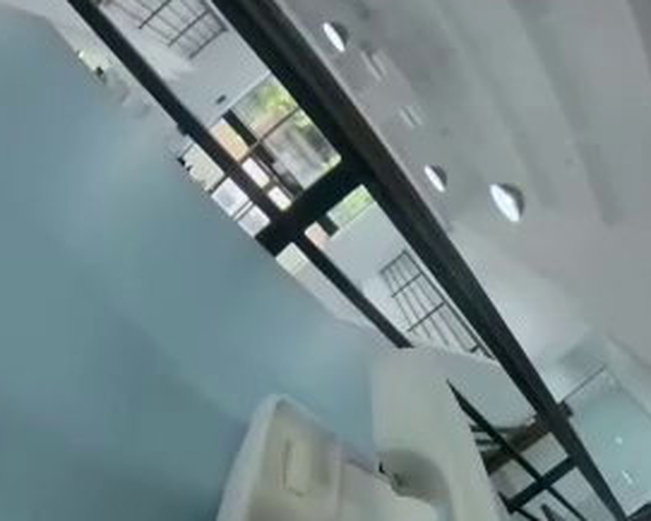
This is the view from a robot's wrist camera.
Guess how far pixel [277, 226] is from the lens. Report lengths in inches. Its depth is about 30.4 in.
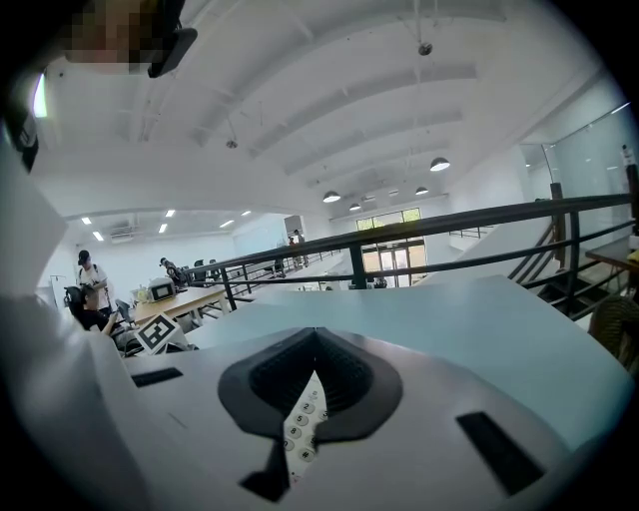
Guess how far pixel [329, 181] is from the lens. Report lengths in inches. Its depth is about 232.9 in.
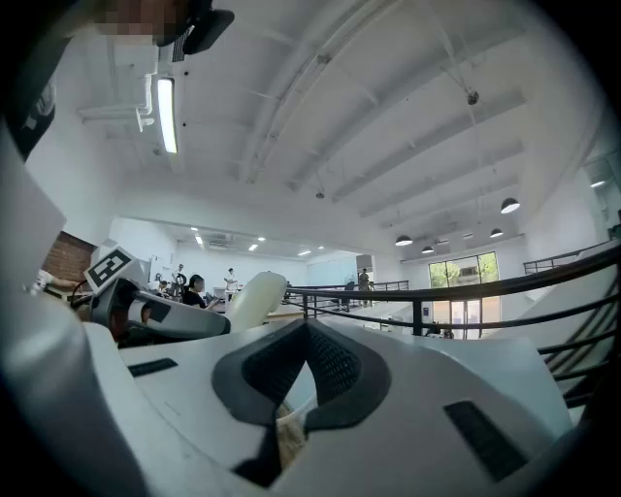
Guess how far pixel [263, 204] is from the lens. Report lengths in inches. Its depth is about 158.7 in.
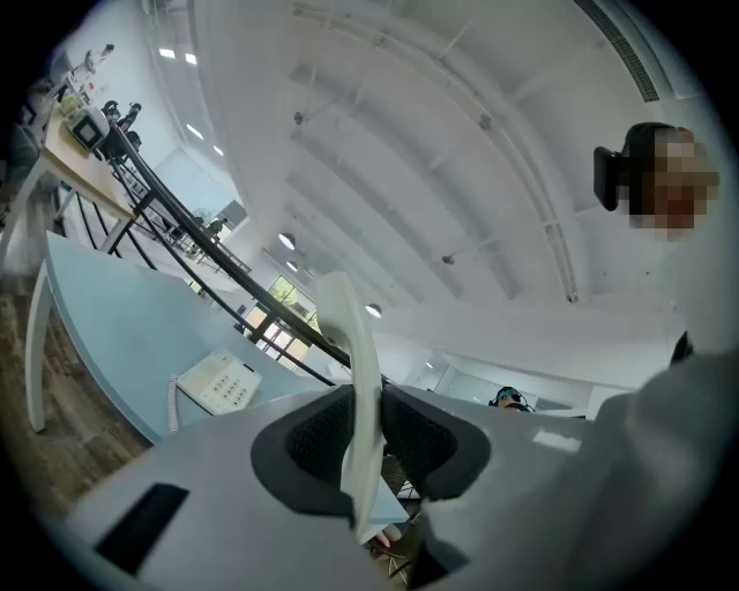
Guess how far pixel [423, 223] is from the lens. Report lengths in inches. Its depth is about 132.8 in.
